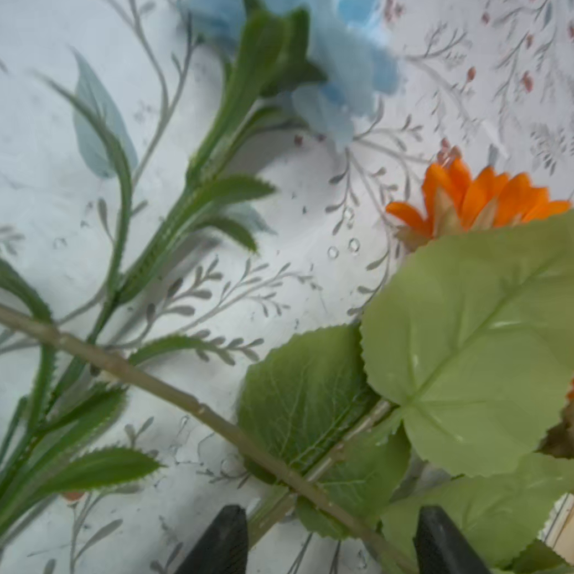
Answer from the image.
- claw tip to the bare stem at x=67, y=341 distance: 8.8 centimeters
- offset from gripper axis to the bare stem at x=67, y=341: left 7.6 centimeters, up 3.5 centimeters
